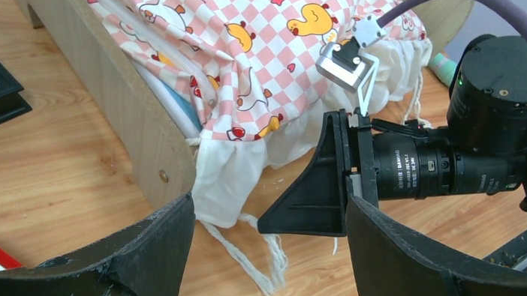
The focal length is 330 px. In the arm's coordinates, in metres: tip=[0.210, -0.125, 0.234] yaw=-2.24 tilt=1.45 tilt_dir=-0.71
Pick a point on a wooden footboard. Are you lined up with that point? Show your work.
Wooden footboard: pixel (51, 4)
Where the gripper would land if lowered vertically: (196, 290)
Gap right in the image ≈ -0.186 m
Gap up in the image ≈ 0.229 m
Image right, in the arm's axes = (cos(yaw), sin(yaw)) = (cos(-2.24), sin(-2.24)) = (-0.620, -0.784)
Image up, in the arm's axes = (-sin(yaw), cos(yaw)) = (0.784, -0.620)
Move = gap right × image right + gap up × image up = -0.186 × (-0.620, -0.784) + 0.229 × (0.784, -0.620) = (0.295, 0.004) m
Target = tip + move = (0.210, -0.125) + (0.295, 0.004) = (0.505, -0.121) m
Length of the move = √(0.295² + 0.004²) = 0.295 m
Lined up (within 0.02 m)? 0.295 ≥ 0.02, so no
